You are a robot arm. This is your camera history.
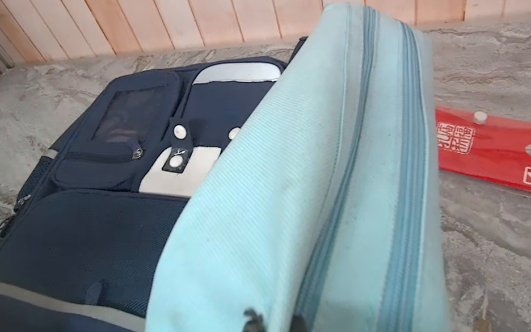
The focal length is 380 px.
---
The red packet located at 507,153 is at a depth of 15 in.
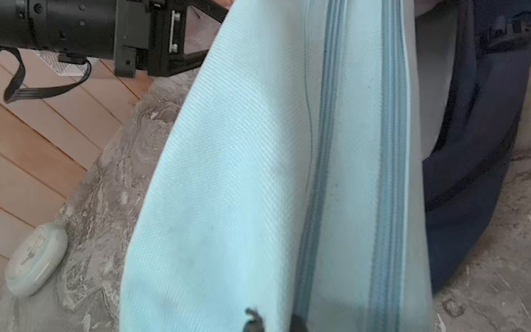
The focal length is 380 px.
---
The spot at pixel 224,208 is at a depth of 4 in.
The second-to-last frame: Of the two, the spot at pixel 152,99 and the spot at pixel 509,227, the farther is the spot at pixel 152,99.
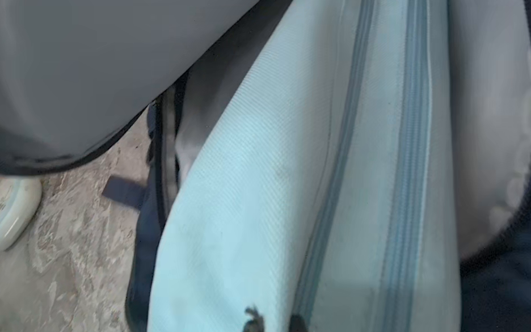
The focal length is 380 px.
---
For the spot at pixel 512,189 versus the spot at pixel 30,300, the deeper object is the spot at pixel 30,300.
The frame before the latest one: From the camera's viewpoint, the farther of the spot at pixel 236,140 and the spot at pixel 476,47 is the spot at pixel 476,47.
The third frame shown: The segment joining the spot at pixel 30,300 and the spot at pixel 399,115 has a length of 19 in.
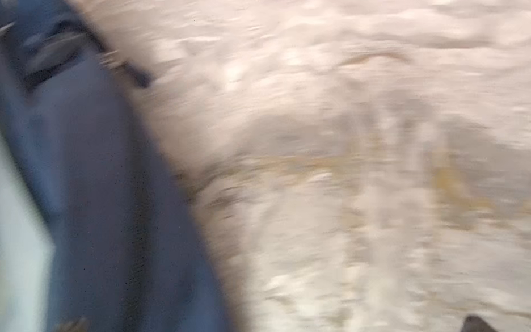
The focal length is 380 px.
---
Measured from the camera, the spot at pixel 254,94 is 10 in away.
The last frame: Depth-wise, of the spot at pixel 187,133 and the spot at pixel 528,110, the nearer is the spot at pixel 528,110.
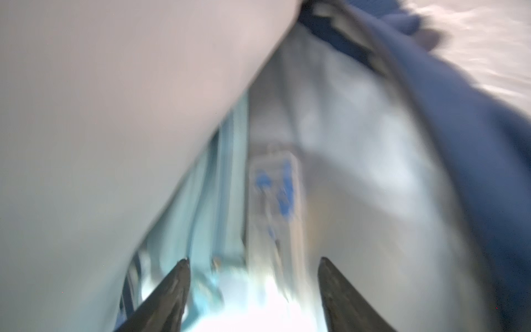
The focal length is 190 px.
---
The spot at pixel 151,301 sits 3 in from the camera.
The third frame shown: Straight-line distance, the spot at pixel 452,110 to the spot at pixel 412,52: 1 in.
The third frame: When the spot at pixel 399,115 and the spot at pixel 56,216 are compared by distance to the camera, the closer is the spot at pixel 399,115.
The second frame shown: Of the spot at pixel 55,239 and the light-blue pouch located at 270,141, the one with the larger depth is the spot at pixel 55,239.
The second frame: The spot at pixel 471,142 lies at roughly 12 in from the camera.
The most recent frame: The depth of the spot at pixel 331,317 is 3 in.
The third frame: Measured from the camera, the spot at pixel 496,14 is 5 in away.
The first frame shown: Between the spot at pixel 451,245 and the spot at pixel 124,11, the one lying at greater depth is the spot at pixel 124,11.
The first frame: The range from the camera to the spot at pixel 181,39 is 27 in.
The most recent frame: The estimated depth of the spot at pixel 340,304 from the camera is 3 in.
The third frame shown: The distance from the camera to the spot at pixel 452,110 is 5 in.
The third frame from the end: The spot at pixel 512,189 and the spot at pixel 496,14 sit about 2 in from each other.
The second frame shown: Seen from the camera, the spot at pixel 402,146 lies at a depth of 5 in.
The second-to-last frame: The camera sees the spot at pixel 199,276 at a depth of 8 in.
